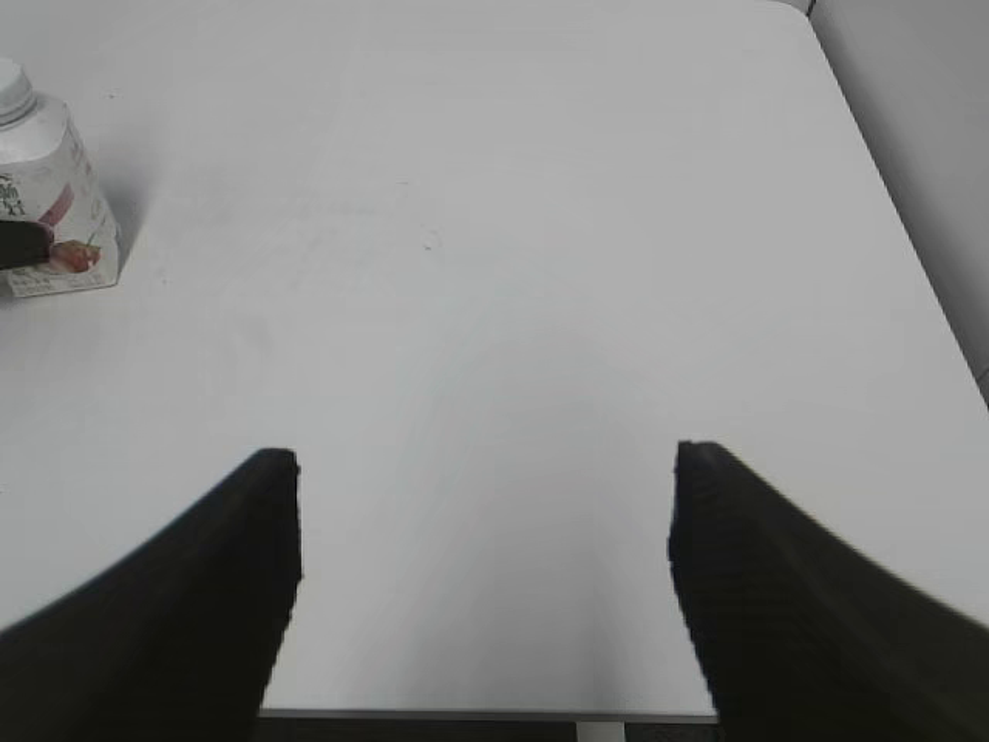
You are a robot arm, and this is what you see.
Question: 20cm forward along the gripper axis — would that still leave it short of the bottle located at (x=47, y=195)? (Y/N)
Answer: Y

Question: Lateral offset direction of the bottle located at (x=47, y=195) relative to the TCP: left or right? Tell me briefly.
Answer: With respect to the fingers, the bottle located at (x=47, y=195) is located on the left.

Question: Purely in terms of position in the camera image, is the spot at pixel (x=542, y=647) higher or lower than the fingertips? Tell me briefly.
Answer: The spot at pixel (x=542, y=647) is lower in the camera image.

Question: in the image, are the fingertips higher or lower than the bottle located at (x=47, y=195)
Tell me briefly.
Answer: In the image, the fingertips appear lower than the bottle located at (x=47, y=195).

